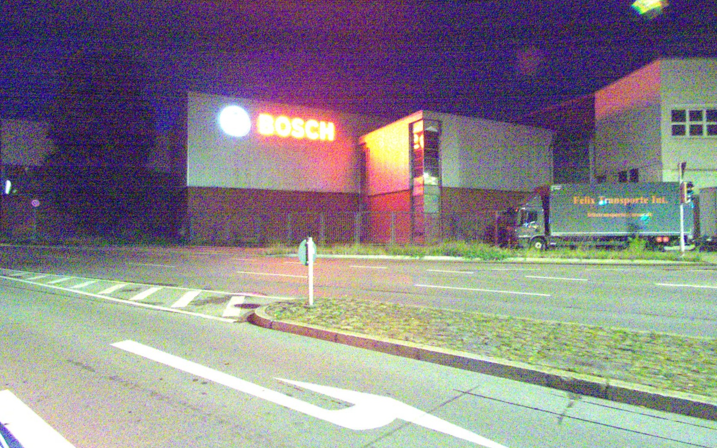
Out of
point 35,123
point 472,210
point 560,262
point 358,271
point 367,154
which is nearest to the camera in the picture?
point 358,271

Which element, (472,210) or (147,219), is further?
(147,219)

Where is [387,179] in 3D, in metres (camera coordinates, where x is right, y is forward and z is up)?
(2.35, 35.35, 3.51)

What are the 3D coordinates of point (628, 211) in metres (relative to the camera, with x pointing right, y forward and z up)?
(14.69, 24.21, 0.70)

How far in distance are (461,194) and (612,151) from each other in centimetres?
1098

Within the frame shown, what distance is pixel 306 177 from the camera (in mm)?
37552

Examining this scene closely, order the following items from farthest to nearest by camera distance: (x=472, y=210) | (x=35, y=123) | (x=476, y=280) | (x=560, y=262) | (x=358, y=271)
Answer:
(x=35, y=123) → (x=472, y=210) → (x=560, y=262) → (x=358, y=271) → (x=476, y=280)

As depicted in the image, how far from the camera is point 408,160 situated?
32883mm

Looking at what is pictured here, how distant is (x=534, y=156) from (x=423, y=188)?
38.0 ft

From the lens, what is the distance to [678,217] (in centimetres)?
2400

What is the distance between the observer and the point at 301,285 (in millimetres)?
10230

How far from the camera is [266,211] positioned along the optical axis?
35.9 meters

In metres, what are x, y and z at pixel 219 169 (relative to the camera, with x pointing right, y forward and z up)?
(-11.13, 34.02, 4.23)

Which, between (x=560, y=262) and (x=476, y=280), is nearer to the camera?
(x=476, y=280)

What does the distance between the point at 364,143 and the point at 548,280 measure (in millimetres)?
28832

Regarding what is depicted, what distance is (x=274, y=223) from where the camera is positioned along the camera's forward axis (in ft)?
118

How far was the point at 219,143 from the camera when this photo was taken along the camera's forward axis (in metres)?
34.1

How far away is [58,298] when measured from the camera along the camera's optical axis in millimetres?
8690

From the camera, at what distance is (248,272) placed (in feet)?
44.6

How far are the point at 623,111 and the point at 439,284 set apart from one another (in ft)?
89.1

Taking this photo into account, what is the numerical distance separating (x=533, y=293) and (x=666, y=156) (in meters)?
24.1

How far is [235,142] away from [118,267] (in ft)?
69.3

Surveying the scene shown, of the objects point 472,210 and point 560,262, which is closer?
point 560,262
